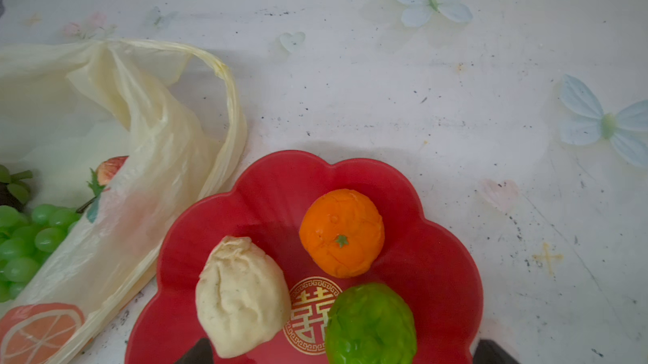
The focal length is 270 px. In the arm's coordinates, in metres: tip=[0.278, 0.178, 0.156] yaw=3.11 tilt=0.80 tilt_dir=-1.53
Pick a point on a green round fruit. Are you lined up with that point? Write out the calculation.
Green round fruit: pixel (371, 329)
Where the gripper would land if it went straight down: (351, 331)
Error right in the image ≈ 0.013 m
Error up in the image ≈ 0.001 m
Image right, in the arm's axes = (cos(yaw), sin(yaw)) = (cos(3.11), sin(3.11)) = (-1.000, 0.032)
Image up, in the arm's axes = (-sin(yaw), cos(yaw)) = (-0.032, -1.000)
Move = error right × image right + error up × image up = 0.013 × (-1.000, 0.032) + 0.001 × (-0.032, -1.000) = (-0.013, -0.001) m
Goal = tip + move = (0.278, 0.178) + (-0.013, -0.001) = (0.265, 0.177) m
Length of the move = √((-0.013)² + (-0.001)²) = 0.013 m
Lined up (within 0.02 m)? 0.013 < 0.02, so yes
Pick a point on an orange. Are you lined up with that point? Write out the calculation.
Orange: pixel (342, 226)
Where the gripper would land if it went straight down: (351, 331)
Error right in the image ≈ -0.006 m
Error up in the image ≈ 0.066 m
Image right, in the arm's axes = (cos(yaw), sin(yaw)) = (cos(3.11), sin(3.11)) = (-1.000, 0.032)
Image up, in the arm's axes = (-sin(yaw), cos(yaw)) = (-0.032, -1.000)
Move = error right × image right + error up × image up = -0.006 × (-1.000, 0.032) + 0.066 × (-0.032, -1.000) = (0.004, -0.066) m
Goal = tip + move = (0.278, 0.178) + (0.004, -0.066) = (0.282, 0.112) m
Length of the move = √(0.004² + (-0.066)²) = 0.066 m
Lined up (within 0.02 m)? 0.066 ≥ 0.02, so no
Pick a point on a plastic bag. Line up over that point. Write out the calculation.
Plastic bag: pixel (42, 93)
Where the gripper would land if it went straight down: (351, 331)
Error right in the image ≈ -0.259 m
Error up in the image ≈ 0.177 m
Image right, in the arm's axes = (cos(yaw), sin(yaw)) = (cos(3.11), sin(3.11)) = (-1.000, 0.032)
Image up, in the arm's axes = (-sin(yaw), cos(yaw)) = (-0.032, -1.000)
Move = error right × image right + error up × image up = -0.259 × (-1.000, 0.032) + 0.177 × (-0.032, -1.000) = (0.253, -0.185) m
Goal = tip + move = (0.278, 0.178) + (0.253, -0.185) = (0.531, -0.007) m
Length of the move = √(0.253² + (-0.185)²) = 0.313 m
Already lined up (within 0.02 m)? 0.313 ≥ 0.02, so no
